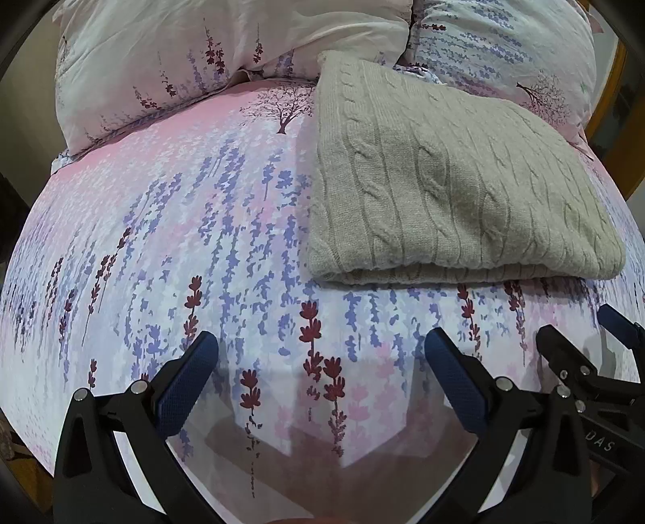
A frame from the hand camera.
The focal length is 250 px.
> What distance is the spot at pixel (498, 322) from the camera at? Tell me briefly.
I'd say 0.112 metres.
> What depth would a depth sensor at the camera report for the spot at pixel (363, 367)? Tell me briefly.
0.102 metres or so.
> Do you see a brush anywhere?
Nope
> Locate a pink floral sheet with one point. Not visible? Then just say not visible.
(182, 242)
